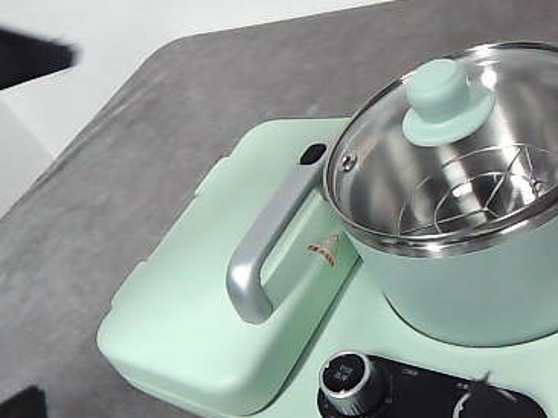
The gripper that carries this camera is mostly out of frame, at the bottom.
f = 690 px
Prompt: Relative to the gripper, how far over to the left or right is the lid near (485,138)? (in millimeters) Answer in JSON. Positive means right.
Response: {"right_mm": 120}

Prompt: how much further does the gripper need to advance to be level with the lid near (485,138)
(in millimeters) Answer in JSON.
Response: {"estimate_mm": 252}

